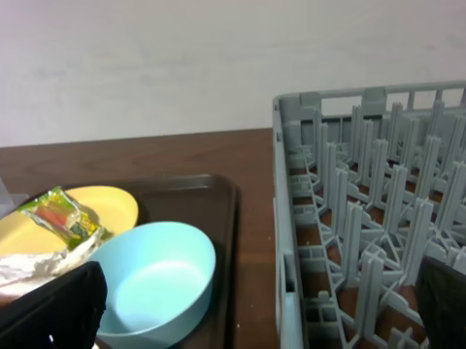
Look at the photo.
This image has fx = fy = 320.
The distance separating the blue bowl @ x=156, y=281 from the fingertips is 0.23 m.
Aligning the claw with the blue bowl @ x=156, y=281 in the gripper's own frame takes 0.09 m left and 0.15 m down.
